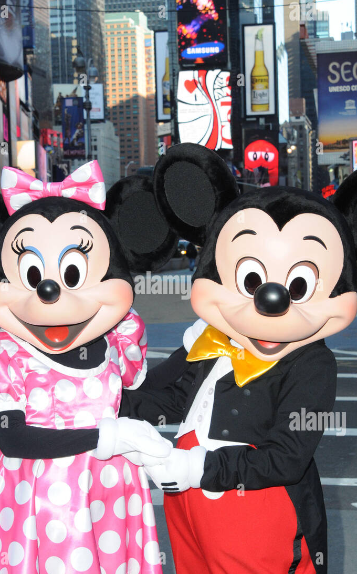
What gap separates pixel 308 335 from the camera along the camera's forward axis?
2.69 meters

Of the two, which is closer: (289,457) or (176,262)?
(289,457)

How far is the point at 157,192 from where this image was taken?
303cm

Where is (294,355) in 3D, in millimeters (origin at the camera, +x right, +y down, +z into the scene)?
(379, 222, 2768)

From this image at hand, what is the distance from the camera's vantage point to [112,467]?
2.80m

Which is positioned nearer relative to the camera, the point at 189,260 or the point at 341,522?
the point at 341,522

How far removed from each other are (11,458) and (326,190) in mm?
44558

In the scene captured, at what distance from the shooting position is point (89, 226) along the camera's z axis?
2.90 metres

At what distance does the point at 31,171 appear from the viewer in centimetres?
6419

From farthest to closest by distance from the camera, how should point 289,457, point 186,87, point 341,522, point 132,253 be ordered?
point 186,87
point 341,522
point 132,253
point 289,457

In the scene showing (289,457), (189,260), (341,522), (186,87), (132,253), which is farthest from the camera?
(186,87)

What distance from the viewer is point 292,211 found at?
2749 millimetres

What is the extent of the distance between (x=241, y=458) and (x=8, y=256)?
1.03 meters

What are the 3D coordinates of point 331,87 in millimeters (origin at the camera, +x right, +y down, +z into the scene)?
(8059, -10490, 45148)

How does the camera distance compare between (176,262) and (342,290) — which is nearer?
(342,290)

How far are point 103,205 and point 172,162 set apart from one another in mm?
292

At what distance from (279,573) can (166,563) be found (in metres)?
1.94

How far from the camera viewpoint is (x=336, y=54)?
4510 cm

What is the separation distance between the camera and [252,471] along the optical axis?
2539mm

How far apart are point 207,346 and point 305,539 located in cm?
69

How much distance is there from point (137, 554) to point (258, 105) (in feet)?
194

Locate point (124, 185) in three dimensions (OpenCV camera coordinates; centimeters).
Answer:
(-20, -37, 313)

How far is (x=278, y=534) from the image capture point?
2.61m
